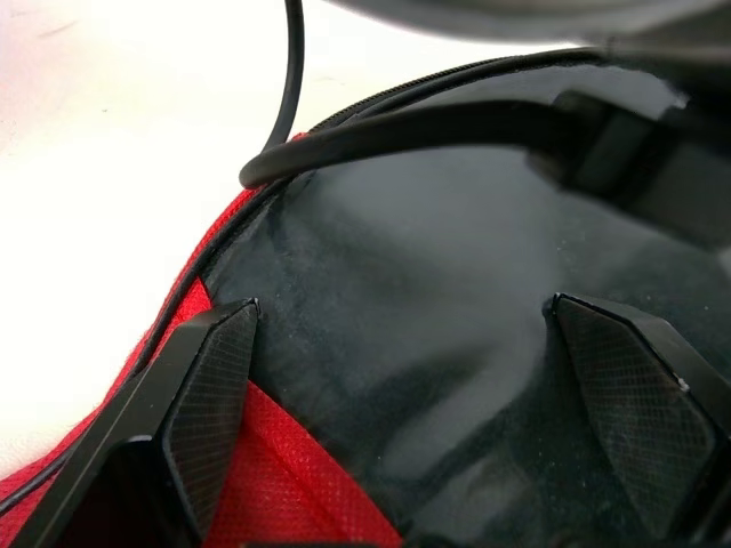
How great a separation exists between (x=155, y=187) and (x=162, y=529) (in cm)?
10.5

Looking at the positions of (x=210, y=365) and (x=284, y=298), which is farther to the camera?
(x=284, y=298)

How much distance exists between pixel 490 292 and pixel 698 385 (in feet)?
0.15

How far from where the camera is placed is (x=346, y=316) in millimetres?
103

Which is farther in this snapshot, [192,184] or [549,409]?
[192,184]

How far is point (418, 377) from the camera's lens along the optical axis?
9.6 cm

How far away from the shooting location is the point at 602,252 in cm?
11.0

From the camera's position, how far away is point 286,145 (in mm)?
92

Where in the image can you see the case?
[377,377]

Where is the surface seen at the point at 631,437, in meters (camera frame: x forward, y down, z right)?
(0.075, 0.028, 0.046)

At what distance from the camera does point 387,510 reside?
0.08 meters

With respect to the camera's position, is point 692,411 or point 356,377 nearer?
point 692,411

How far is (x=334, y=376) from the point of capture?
97 millimetres

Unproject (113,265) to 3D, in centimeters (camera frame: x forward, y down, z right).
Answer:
(12.3, -0.2, -6.8)

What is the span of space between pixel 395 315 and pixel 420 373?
14mm

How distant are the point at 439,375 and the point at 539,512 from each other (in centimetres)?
3.1

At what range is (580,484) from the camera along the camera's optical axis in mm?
85

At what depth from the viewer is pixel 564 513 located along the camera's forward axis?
0.270 feet
